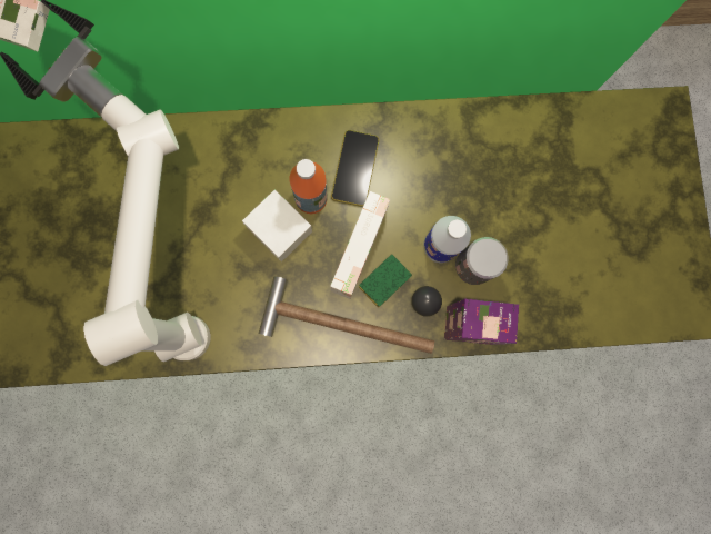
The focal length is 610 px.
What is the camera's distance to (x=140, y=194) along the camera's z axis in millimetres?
856

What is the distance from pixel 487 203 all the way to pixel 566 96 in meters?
0.28

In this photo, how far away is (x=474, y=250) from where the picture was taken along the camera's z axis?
3.517 ft

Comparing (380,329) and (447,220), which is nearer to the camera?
(447,220)

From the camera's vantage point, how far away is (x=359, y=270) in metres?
1.08

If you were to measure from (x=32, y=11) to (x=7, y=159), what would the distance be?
37.3cm

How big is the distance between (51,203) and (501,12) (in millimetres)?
968

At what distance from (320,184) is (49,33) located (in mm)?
656

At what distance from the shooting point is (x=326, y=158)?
1.20 m

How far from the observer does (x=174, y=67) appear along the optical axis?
4.544 ft

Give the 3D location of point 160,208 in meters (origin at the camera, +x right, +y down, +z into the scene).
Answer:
(-0.375, -0.112, 1.178)

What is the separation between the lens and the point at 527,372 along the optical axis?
6.146ft

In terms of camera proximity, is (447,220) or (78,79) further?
(447,220)

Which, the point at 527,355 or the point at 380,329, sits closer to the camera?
the point at 380,329

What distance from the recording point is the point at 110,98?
0.91 m

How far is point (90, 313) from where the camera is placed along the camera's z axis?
1.15 meters

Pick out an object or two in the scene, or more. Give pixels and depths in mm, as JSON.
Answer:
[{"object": "can", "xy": [481, 260], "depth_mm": 1070}, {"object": "bottle", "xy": [447, 239], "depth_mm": 1043}, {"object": "hammer", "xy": [332, 322], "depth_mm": 1132}, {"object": "ball", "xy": [427, 300], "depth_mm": 1111}]

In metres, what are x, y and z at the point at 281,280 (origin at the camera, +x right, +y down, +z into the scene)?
(-0.138, 0.026, 1.140)
